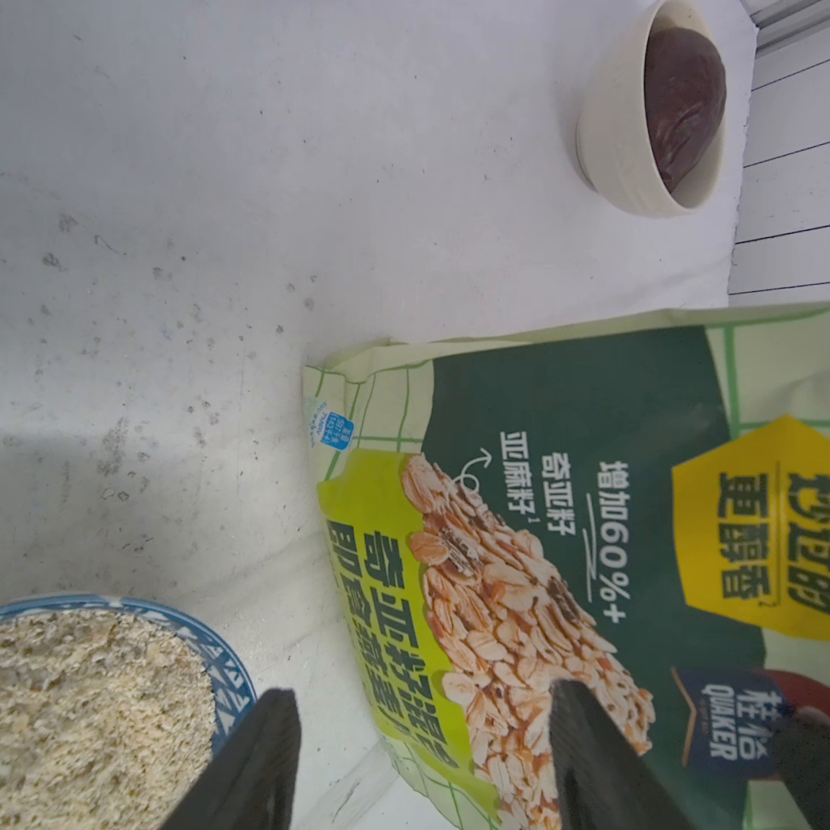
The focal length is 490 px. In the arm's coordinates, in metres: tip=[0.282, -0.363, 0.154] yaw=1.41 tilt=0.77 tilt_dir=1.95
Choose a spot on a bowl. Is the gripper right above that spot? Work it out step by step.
Bowl: at (609, 135)
Going straight down, the gripper lands at: (196, 537)
Error right in the picture ≈ 0.225 m
Error up in the picture ≈ 0.189 m
Picture right, in the arm's axes = (cos(yaw), sin(yaw)) = (cos(1.41), sin(1.41)) = (0.160, 0.987)
Picture up, in the arm's axes = (-sin(yaw), cos(yaw)) = (-0.987, 0.160)
Move = error right × picture right + error up × picture up = 0.225 × (0.160, 0.987) + 0.189 × (-0.987, 0.160) = (-0.151, 0.252) m
New position = tip + move = (0.282, -0.363) + (-0.151, 0.252) = (0.131, -0.111) m
Distance to move = √((-0.151)² + 0.252²) = 0.294 m
Lined up (within 0.02 m)? 0.294 ≥ 0.02, so no
